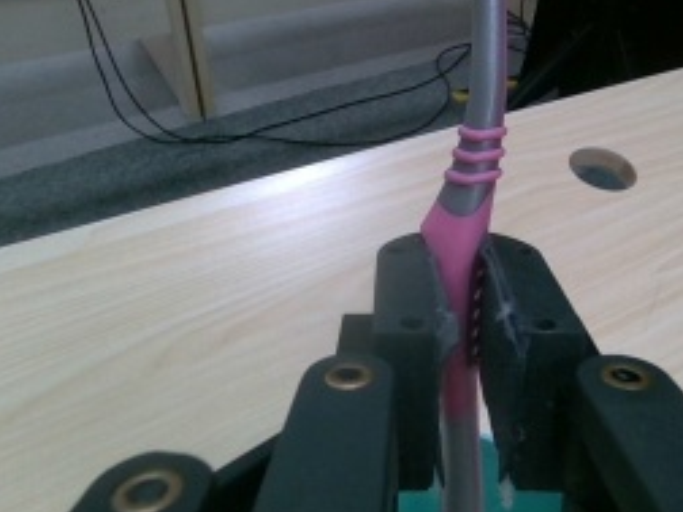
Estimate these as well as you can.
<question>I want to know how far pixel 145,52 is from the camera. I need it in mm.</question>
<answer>1776 millimeters</answer>
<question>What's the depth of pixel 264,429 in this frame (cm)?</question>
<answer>27.7 centimeters</answer>
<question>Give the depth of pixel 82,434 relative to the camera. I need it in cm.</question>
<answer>27.6 centimeters</answer>
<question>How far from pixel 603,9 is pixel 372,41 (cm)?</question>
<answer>76.4 centimeters</answer>
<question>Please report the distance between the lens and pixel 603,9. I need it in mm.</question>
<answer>1342 millimeters</answer>
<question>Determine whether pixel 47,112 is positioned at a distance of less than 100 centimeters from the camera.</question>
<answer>nope</answer>
